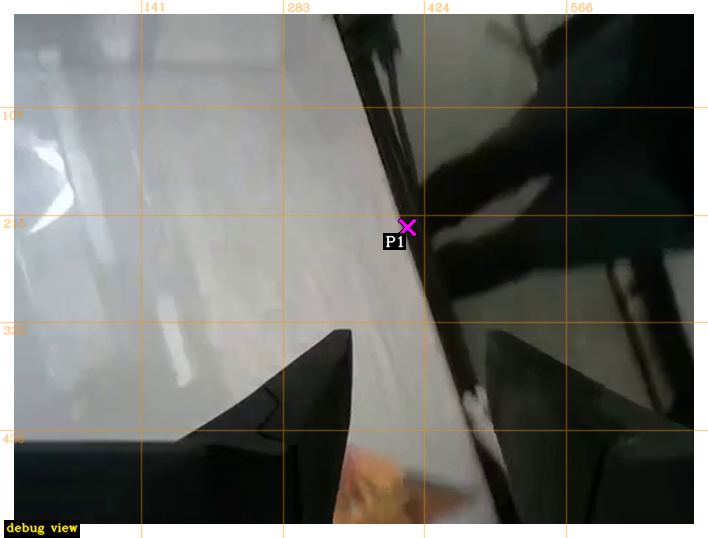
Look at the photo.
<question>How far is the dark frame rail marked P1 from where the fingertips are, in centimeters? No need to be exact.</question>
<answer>25</answer>
